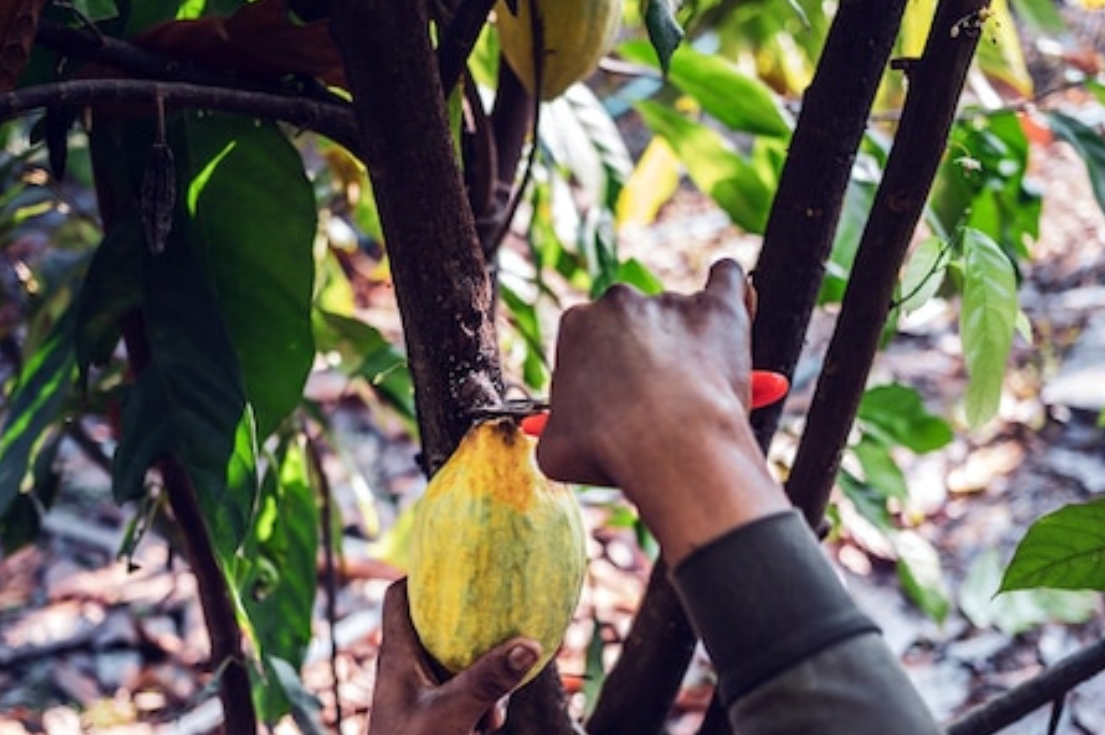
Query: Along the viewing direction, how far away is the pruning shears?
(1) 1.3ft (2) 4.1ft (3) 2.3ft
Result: (2)
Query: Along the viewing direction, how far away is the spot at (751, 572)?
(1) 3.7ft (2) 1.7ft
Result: (1)
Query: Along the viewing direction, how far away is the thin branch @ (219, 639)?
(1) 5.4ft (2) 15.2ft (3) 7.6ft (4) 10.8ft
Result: (1)
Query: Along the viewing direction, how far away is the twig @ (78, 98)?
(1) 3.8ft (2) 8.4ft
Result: (1)
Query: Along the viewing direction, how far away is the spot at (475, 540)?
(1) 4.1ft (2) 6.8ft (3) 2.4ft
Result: (1)
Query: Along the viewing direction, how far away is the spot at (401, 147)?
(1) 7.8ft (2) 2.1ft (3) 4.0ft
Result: (3)
